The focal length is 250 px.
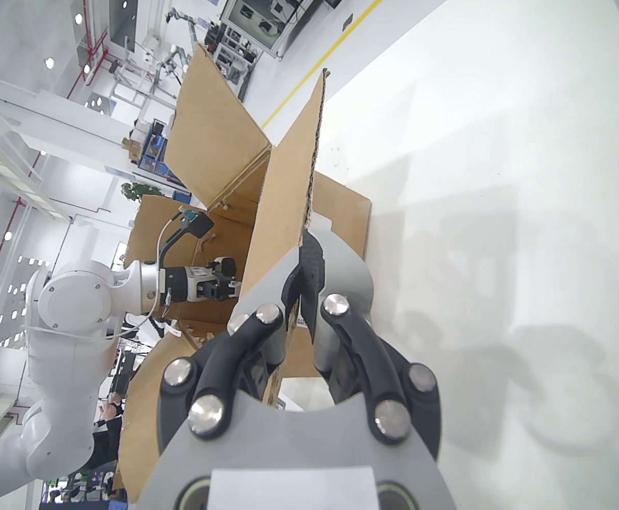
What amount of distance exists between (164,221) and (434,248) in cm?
39.9

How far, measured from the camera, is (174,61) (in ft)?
13.40

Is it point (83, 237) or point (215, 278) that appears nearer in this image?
point (215, 278)

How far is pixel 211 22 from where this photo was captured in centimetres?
422.4

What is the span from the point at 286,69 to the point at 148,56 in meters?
3.93

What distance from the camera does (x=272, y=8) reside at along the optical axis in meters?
2.55

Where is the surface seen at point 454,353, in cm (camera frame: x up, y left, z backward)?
(-8.6, -12.4, -21.1)

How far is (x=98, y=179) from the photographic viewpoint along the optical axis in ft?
18.97

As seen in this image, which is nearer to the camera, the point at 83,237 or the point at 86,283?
the point at 86,283

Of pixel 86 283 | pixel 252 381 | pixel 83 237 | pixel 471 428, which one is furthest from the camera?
pixel 83 237

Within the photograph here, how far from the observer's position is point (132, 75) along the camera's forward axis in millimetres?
4303

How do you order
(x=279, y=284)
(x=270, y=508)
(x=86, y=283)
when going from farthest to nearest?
(x=86, y=283) > (x=279, y=284) > (x=270, y=508)

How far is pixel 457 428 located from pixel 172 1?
7.23 m

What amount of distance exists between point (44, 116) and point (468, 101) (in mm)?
7283

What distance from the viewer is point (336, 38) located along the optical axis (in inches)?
75.31

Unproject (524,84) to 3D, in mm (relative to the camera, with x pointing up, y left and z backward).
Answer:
(157, -199, -207)

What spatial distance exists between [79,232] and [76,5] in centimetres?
505.8

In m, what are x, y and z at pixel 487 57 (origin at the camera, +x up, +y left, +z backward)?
(0.213, -0.192, -0.242)

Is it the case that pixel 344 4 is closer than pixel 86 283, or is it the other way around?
pixel 86 283

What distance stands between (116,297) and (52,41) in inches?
300.91

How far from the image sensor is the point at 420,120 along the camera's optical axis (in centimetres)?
30.2

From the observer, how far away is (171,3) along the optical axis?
14.269 feet

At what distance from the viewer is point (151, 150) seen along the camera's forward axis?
201.09 inches
